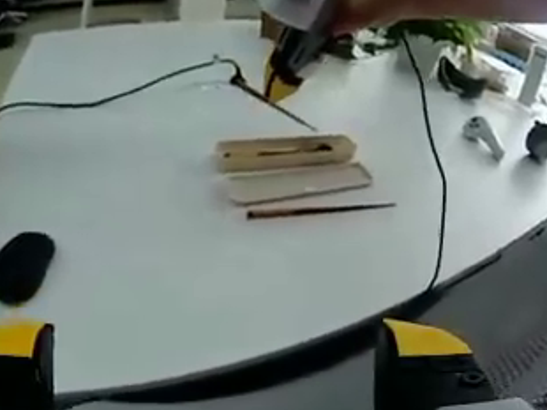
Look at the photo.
What's the distance from my viewpoint to pixel [494, 50]? Roughly is fine.
1600 millimetres
Compared with pixel [22, 333], is pixel [217, 52] farther from the camera?
Yep
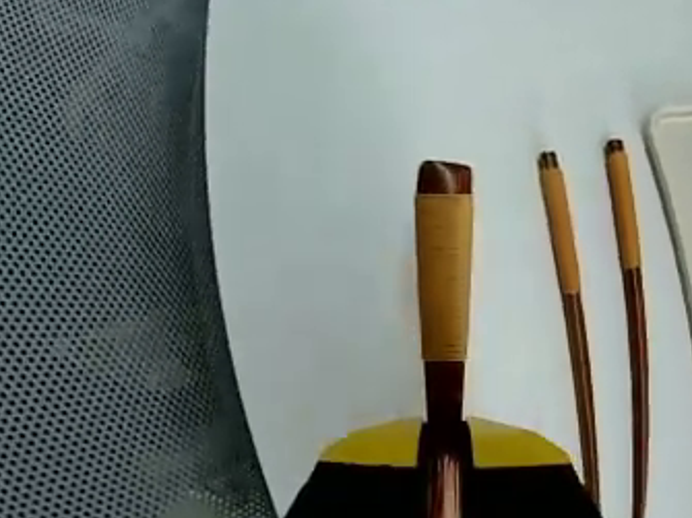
What's the distance from my viewpoint to pixel [308, 267]? Roughly is fine.
190 millimetres
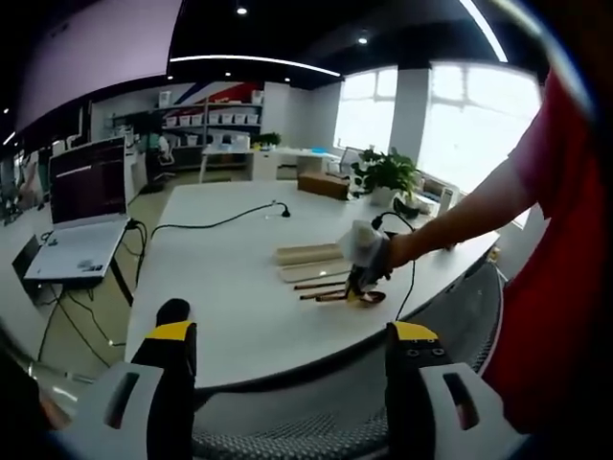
What's the distance from my viewpoint to pixel [388, 172]? Roughly is fine.
1061 millimetres
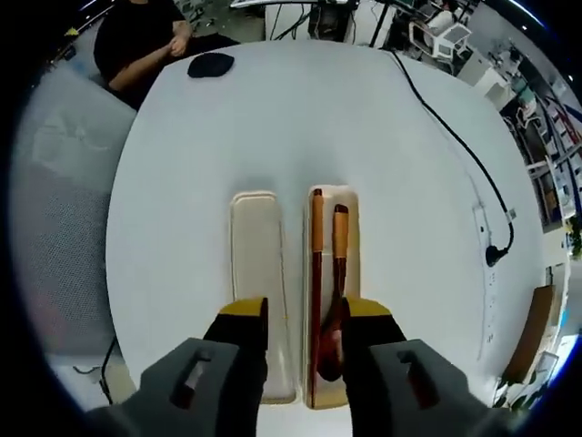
What's the distance from my viewpoint to pixel [432, 154]? Roughly is fine.
246 millimetres
